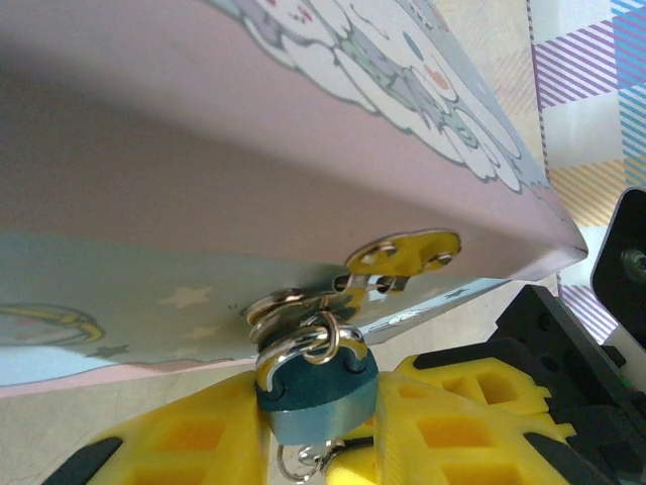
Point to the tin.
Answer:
[252, 131]

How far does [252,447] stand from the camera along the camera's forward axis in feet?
0.224

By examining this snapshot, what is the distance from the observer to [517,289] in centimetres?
42.0

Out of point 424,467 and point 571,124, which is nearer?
point 424,467

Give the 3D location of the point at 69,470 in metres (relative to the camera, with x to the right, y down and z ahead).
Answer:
(-0.035, 0.032, 0.055)

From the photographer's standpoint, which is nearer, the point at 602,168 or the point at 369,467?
the point at 369,467

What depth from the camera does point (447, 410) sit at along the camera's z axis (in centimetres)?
7.1

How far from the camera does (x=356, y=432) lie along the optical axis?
111mm

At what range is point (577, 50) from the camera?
0.520m

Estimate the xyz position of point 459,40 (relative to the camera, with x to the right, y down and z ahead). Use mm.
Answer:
(125, -177, 344)

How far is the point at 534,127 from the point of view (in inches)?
19.16

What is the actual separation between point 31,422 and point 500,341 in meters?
0.151

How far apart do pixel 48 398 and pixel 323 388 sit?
97 millimetres

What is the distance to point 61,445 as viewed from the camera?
0.123 metres

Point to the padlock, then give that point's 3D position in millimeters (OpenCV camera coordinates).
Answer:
[316, 389], at (0, 28, 77)

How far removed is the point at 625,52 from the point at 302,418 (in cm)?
62.7

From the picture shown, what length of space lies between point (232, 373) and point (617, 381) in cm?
14.1

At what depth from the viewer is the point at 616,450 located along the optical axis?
108 millimetres

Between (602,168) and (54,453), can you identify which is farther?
(602,168)
